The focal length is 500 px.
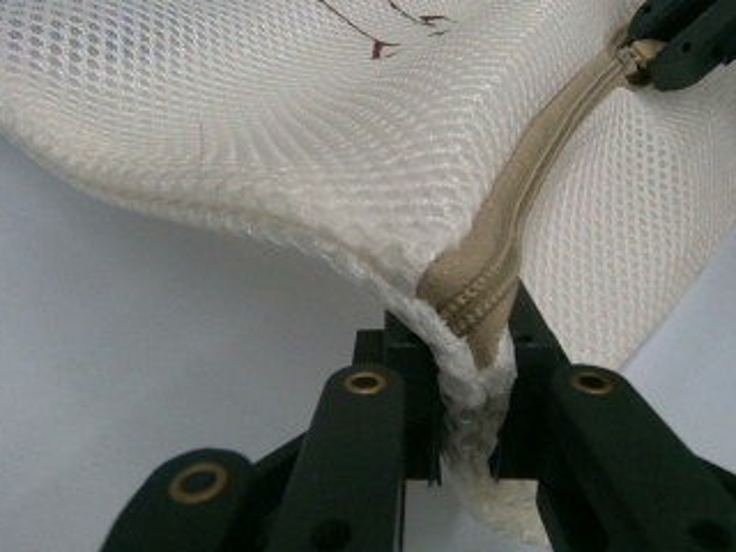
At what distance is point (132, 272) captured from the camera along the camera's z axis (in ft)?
0.450

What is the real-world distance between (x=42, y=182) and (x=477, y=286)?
0.133m

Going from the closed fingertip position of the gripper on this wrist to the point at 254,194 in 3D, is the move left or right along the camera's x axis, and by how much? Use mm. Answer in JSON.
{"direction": "left", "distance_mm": 36}

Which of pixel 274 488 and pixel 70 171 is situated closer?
pixel 274 488

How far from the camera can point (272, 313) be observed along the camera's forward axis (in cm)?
13.8

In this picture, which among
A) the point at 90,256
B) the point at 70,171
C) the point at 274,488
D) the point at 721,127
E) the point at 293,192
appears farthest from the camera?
the point at 721,127

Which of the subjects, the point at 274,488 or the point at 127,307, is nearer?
the point at 274,488

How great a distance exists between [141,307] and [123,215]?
31 millimetres

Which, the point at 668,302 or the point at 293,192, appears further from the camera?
the point at 668,302

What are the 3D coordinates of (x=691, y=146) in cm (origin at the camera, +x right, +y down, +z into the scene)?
(12.4, -5.0, 18.4)

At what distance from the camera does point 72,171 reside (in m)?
0.109

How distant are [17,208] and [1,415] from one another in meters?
0.059

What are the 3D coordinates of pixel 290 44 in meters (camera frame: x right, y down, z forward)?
(-0.028, -0.085, 0.186)

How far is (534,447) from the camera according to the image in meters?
0.078

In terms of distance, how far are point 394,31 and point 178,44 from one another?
3.51 inches

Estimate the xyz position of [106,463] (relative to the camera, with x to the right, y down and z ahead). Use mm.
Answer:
(-57, 41, 112)

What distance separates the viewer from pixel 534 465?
79mm

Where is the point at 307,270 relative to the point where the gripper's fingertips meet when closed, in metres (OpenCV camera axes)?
(-0.034, -0.009, 0.031)

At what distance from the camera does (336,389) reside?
7.0 centimetres

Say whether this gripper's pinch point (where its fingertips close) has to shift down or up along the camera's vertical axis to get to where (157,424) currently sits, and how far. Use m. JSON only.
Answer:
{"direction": "down", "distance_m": 0.027}

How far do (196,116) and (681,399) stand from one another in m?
0.174

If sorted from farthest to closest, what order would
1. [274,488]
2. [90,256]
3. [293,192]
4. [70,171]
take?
[90,256] > [70,171] > [293,192] > [274,488]

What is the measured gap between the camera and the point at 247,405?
0.124 meters

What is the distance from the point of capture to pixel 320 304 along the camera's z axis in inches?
5.36

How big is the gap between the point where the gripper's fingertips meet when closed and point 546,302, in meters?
0.047

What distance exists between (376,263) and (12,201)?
4.68 inches

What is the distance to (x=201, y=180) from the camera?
9.3 centimetres
